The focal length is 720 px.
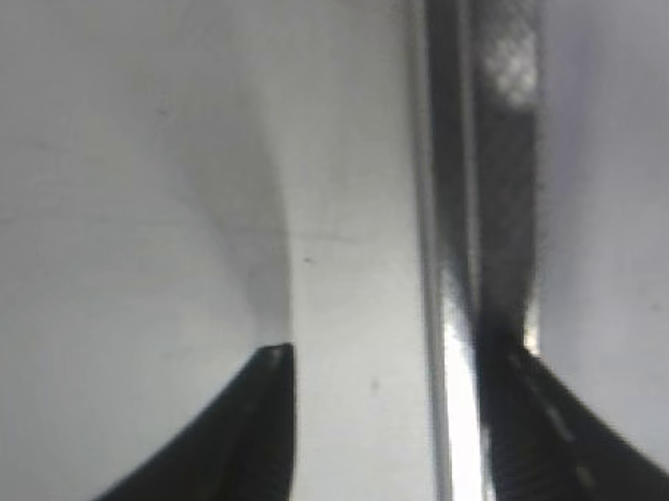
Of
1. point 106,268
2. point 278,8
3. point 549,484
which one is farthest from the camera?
point 106,268

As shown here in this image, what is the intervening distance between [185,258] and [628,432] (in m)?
0.086

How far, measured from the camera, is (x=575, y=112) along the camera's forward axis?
0.105m

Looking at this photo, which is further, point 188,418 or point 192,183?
point 188,418

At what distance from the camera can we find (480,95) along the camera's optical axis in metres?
0.104

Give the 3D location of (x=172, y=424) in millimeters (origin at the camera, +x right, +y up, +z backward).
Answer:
(-31, -33, -143)

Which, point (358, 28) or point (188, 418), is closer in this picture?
point (358, 28)

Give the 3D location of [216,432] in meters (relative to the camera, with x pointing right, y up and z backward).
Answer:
(-0.014, -0.022, -0.091)

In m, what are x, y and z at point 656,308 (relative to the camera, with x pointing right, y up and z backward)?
(0.053, -0.010, -0.119)

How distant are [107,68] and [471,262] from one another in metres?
0.065

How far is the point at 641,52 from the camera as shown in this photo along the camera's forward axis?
3.95 inches

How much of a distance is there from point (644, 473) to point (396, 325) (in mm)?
55

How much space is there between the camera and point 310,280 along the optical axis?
128 mm

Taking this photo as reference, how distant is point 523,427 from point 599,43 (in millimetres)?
54

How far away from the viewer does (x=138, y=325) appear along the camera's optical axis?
5.25 inches

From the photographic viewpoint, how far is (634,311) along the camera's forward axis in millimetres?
119

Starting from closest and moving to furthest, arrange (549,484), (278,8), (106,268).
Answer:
(549,484), (278,8), (106,268)

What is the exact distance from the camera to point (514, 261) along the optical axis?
11.6 cm

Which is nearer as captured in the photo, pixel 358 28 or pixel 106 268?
pixel 358 28

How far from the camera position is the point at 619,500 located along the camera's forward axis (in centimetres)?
7.5

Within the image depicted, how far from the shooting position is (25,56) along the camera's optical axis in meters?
0.112
